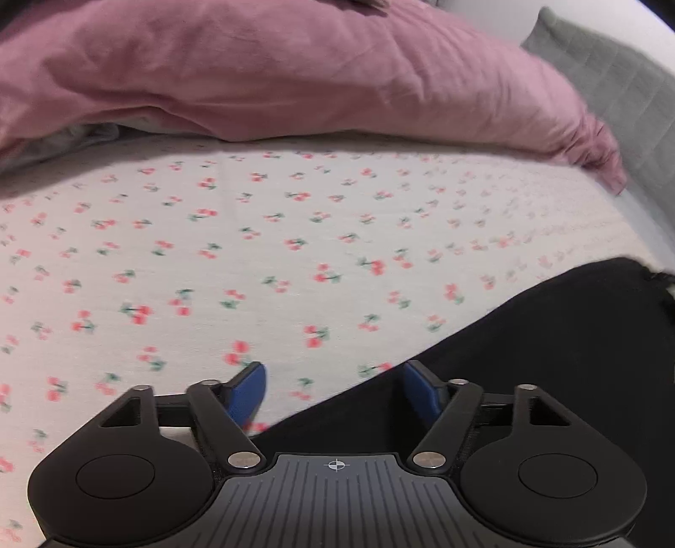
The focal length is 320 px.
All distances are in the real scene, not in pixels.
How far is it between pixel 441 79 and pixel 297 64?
0.587 ft

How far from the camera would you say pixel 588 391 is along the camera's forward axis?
0.18 metres

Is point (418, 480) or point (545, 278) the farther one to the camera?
point (545, 278)

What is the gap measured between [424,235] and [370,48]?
0.21 meters

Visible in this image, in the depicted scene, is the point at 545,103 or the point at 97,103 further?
the point at 545,103

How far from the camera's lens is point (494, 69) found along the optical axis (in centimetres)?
34.8

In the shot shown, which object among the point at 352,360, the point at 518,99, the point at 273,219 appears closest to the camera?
the point at 352,360

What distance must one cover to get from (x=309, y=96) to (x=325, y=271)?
0.18 metres

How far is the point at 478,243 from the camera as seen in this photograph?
26.9 centimetres

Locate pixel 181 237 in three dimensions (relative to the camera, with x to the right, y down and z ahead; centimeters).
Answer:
(-10.4, -2.6, 19.3)

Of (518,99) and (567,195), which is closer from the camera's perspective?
(518,99)

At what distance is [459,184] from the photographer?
333 mm

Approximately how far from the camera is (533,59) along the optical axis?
0.50m

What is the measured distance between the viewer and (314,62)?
0.25m

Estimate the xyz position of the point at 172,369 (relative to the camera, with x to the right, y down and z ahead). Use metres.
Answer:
(-0.084, 0.047, 0.139)

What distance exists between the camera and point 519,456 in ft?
0.17

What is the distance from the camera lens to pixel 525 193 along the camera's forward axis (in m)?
0.39

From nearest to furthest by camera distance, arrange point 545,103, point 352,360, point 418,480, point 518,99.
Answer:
point 418,480, point 352,360, point 518,99, point 545,103

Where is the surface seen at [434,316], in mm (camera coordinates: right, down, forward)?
(64, 28, 202)

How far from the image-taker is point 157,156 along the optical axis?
0.25 metres

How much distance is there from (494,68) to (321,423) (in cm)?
48.8

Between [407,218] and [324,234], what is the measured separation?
0.08 metres

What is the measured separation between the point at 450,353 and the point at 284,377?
9.9cm
